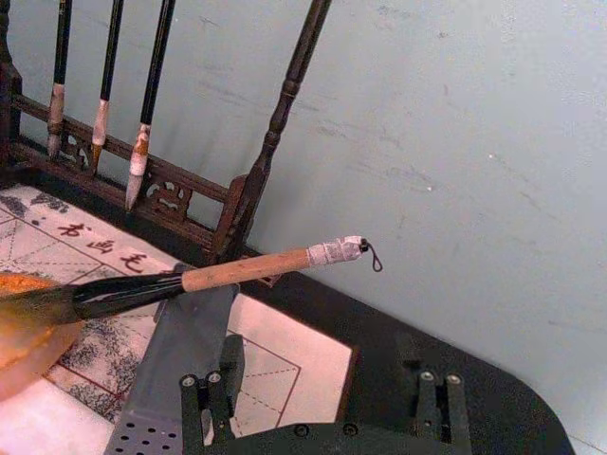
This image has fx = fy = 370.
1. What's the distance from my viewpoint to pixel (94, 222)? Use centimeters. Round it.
About 39 centimeters
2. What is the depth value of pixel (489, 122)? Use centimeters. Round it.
About 35 centimeters
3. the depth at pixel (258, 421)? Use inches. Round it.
About 10 inches
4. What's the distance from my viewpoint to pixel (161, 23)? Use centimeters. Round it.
About 27 centimeters
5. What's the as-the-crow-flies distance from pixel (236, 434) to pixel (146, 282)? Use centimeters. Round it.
About 12 centimeters
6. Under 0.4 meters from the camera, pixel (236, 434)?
Yes
